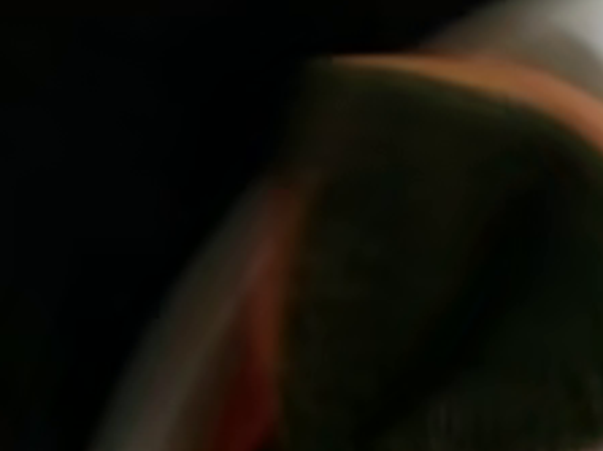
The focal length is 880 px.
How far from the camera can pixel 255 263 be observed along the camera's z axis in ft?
0.36

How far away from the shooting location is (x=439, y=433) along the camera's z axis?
91 millimetres

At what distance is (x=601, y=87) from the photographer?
104 mm

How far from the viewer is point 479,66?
10.4cm

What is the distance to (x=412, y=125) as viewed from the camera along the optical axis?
0.333 feet

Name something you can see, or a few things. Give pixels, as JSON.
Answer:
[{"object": "dark sponge", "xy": [509, 293]}]

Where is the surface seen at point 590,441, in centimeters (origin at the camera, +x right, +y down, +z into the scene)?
(3.6, 2.7, 10.9)

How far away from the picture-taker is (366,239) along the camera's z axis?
3.97 inches

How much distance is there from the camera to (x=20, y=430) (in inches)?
4.50

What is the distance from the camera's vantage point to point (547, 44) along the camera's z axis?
10.4cm

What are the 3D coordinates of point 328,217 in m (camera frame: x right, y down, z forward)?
(0.003, -0.001, 0.102)
